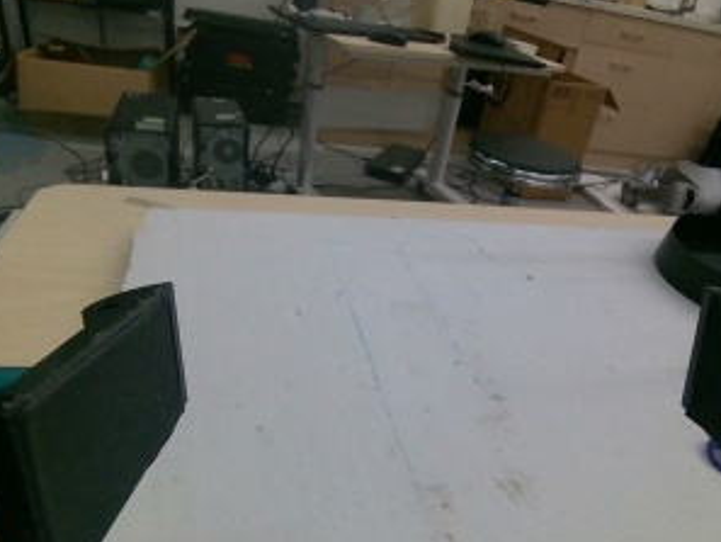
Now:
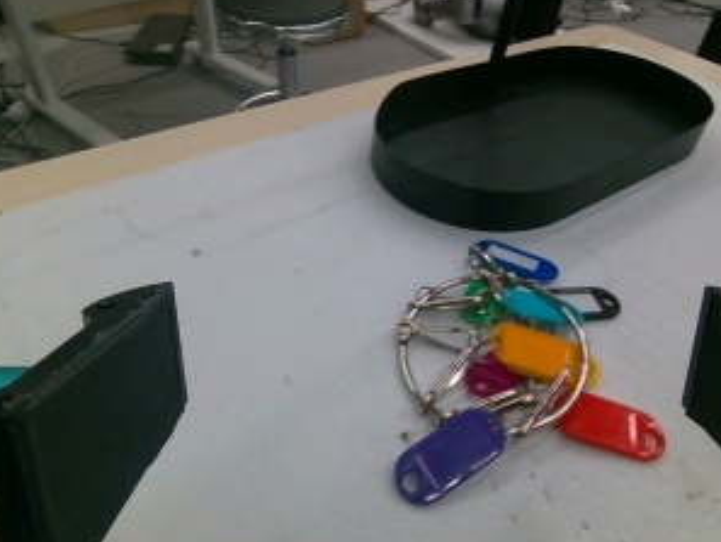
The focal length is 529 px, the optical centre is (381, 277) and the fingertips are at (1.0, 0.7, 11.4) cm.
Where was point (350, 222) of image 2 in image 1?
[643, 294]
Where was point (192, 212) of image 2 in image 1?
[523, 255]
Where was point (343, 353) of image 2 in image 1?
[650, 368]
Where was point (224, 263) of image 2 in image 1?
[551, 290]
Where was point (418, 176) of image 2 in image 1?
[714, 277]
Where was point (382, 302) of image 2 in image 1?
[676, 348]
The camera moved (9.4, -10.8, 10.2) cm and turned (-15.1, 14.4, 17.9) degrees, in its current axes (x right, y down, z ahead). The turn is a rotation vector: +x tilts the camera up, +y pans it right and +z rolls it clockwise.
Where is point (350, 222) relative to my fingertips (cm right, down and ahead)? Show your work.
Match in image 1: (643, 294)
Lens distortion: small
With the camera's turn undone = (643, 294) rotated by (15.1, -14.4, -17.9) degrees = (474, 99)
Shift in x = 474 - 350 = 124 px
Pixels from centre = 474 - 381 = 93 px
Depth = (focal length * move right - pixels from centre * move ahead) / shift = (529 * 9.4 - 93 * 10.2) / 124 = (4972.6 - 948.6) / 124 = 4024 / 124 = 32.5 cm
Right of the camera = (x - centre x) * depth / focal length = (350 - 381) * 32.5 / 529 = -1.9 cm
Down from the camera = (y - centre y) * depth / focal length = (222 - 277) * 32.5 / 529 = -3.4 cm
Offset = (right, down, depth) - fingertips = (-1.9, -3.4, 32.5) - (1.0, 0.7, 11.4) = (-2.9, -4.1, 21.1) cm
Is that point where the fingertips would close? no
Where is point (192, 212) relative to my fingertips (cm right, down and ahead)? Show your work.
Match in image 1: (523, 255)
Lens distortion: small
With the camera's turn undone = (523, 255) rotated by (15.1, -14.4, -17.9) degrees = (356, 91)
Shift in x = 356 - 192 = 164 px
Pixels from centre = 356 - 381 = -25 px
Depth = (focal length * move right - pixels from centre * move ahead) / shift = (529 * 9.4 - (-25) * 10.2) / 164 = (4972.6 - (-255)) / 164 = 5227.6 / 164 = 31.9 cm
Right of the camera = (x - centre x) * depth / focal length = (192 - 381) * 31.9 / 529 = -11.4 cm
Down from the camera = (y - centre y) * depth / focal length = (212 - 277) * 31.9 / 529 = -3.9 cm
Offset = (right, down, depth) - fingertips = (-11.4, -3.9, 31.9) - (1.0, 0.7, 11.4) = (-12.4, -4.6, 20.5) cm
Is that point where the fingertips would close? no
